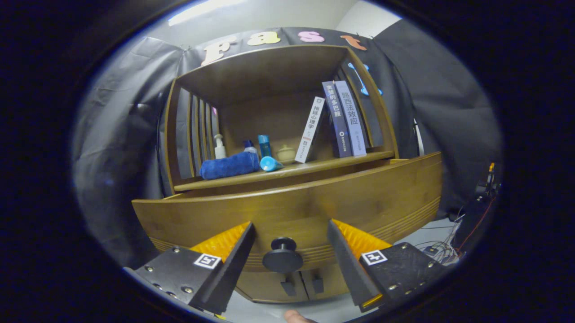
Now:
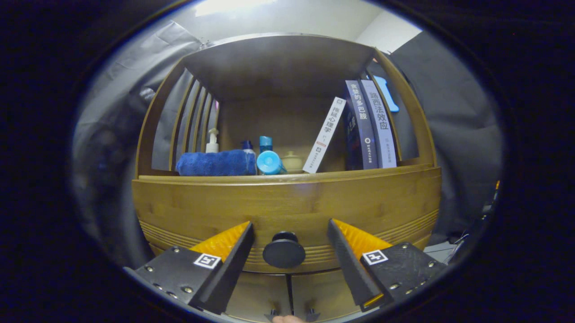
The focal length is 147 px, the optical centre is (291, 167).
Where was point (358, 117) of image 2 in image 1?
[333, 115]
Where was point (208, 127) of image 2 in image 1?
[212, 133]
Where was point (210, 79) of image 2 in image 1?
[205, 93]
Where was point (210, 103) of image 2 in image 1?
[209, 112]
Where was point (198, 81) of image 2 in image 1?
[195, 96]
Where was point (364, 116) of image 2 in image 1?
[338, 114]
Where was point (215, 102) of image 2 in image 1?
[213, 109]
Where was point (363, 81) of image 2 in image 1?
[336, 83]
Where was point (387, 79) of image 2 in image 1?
[369, 64]
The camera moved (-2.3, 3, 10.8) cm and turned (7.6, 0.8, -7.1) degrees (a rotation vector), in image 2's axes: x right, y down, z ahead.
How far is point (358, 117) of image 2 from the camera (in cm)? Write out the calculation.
In image 1: (333, 115)
Lens distortion: too large to triangulate
Depth ~ 29.5 cm
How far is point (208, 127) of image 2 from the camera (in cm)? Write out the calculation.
In image 1: (212, 133)
Lens distortion: too large to triangulate
Depth ~ 44.8 cm
